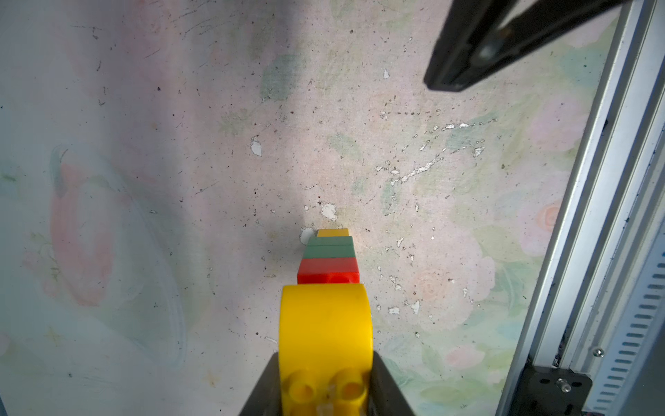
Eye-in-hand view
<question>please estimate depth for pixel (142, 326)
A rough figure will do. Tell me briefly.</question>
<answer>I'd estimate 12 inches.</answer>
<question>please estimate depth for pixel (507, 130)
A rough figure will do. Tell me briefly.</question>
<answer>I'd estimate 8 inches.</answer>
<question>please estimate depth for the rounded yellow brick at pixel (325, 324)
A rough figure will do. Tell me briefly.</question>
<answer>I'd estimate 3 inches.</answer>
<question>please estimate depth for pixel (128, 105)
A rough figure will do. Tell me briefly.</question>
<answer>I'd estimate 9 inches.</answer>
<question>please estimate depth for pixel (378, 161)
A rough figure will do. Tell me briefly.</question>
<answer>I'd estimate 9 inches.</answer>
<question>please estimate depth for pixel (148, 29)
A rough figure will do. Tell me briefly.</question>
<answer>I'd estimate 8 inches.</answer>
<question>If I'm looking through this camera, how far away is pixel (362, 106)? A rough figure will do. Tell me briefly.</question>
<answer>9 inches.</answer>
